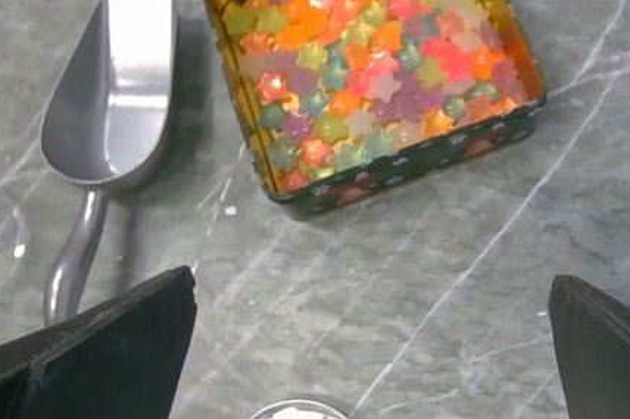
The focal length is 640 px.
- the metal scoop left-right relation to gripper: left
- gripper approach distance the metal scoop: 24.3 cm
